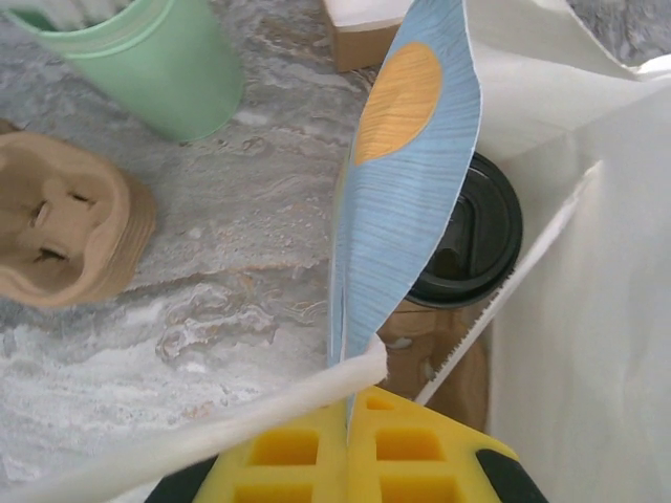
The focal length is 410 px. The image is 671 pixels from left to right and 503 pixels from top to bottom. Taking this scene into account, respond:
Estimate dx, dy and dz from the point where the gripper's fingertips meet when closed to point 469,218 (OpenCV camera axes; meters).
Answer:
(0.059, -0.051, 0.101)

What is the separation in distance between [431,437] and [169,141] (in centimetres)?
37.1

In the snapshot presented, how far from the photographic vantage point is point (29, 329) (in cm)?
35.8

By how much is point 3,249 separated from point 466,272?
306 mm

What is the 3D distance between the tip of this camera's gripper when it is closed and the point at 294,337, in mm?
263

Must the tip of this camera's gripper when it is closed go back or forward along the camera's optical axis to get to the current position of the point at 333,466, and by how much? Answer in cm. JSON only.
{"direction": "back", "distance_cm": 3.4}

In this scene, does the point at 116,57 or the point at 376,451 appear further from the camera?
the point at 116,57

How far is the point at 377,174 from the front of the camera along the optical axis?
0.085 m

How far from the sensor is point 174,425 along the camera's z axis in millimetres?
346

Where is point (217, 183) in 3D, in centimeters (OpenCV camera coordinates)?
(-10.9, -6.1, 36.6)

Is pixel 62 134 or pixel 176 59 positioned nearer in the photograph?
pixel 176 59

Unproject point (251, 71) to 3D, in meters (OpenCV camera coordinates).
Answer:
(-0.082, -0.166, 0.376)

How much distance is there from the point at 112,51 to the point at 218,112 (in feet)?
0.400

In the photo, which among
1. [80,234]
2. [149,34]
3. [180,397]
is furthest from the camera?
[180,397]

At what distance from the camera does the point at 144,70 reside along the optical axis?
260 mm

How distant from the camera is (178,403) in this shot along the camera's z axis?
1.138ft

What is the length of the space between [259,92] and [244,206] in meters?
0.106

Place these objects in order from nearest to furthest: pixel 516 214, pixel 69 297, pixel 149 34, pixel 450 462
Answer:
pixel 450 462 < pixel 516 214 < pixel 149 34 < pixel 69 297

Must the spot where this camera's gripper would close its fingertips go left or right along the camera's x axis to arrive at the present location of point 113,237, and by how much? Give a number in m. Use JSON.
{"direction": "left", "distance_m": 0.150}

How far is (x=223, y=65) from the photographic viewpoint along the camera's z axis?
32.7 centimetres

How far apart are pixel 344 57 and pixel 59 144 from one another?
8.86 inches

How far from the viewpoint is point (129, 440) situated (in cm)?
34.5

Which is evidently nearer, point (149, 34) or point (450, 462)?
point (450, 462)

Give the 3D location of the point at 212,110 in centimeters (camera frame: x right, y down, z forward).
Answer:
(-10.8, -11.9, 34.5)

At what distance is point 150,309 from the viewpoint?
35.6 cm

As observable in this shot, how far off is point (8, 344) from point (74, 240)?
0.463 feet

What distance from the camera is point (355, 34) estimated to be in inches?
12.53
